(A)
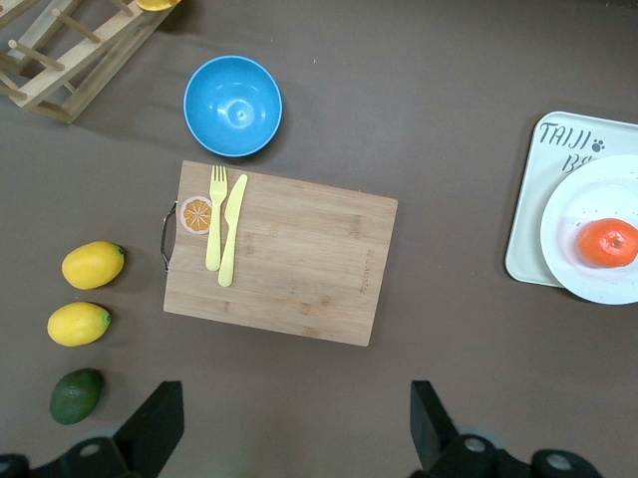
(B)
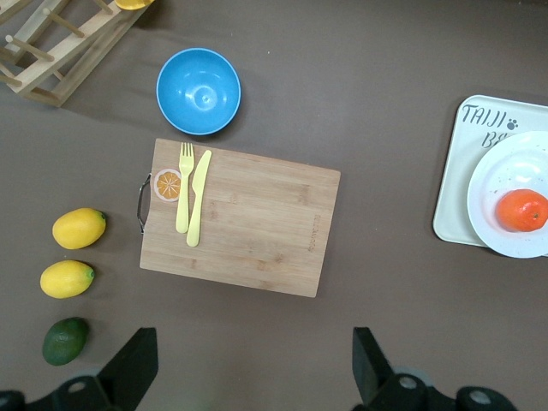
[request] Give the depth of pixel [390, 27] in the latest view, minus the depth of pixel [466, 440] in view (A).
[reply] 18.3 inches
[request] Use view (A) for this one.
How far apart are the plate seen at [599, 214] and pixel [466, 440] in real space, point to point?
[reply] 25.5 inches
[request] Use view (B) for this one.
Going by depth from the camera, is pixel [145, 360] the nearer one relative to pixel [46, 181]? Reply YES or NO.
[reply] YES
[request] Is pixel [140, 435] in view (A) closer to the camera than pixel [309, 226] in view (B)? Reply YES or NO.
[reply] YES
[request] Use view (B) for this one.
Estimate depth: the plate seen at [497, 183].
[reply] 23.8 inches
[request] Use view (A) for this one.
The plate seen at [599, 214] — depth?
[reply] 23.9 inches
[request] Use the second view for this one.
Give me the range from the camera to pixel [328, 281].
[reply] 24.6 inches
